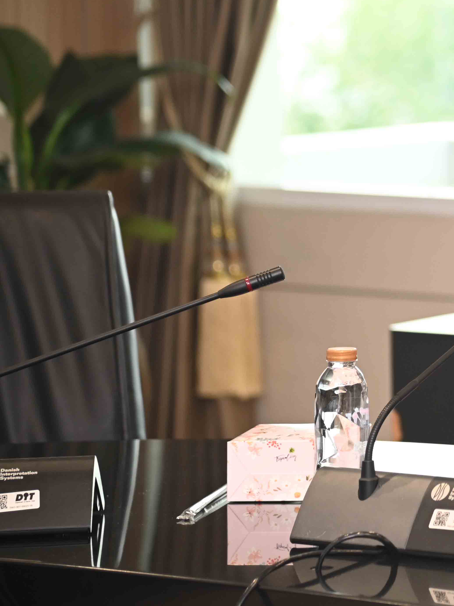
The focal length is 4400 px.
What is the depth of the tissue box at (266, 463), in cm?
457.1
